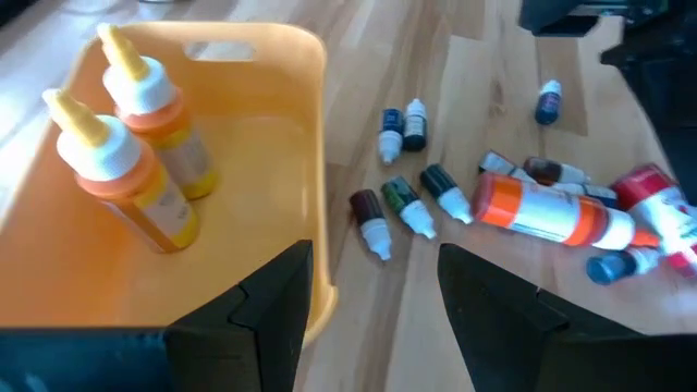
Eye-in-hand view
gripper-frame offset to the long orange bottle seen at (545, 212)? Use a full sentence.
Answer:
The gripper should go 115 mm right, 30 mm down and 114 mm forward.
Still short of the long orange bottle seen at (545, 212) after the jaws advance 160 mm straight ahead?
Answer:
no
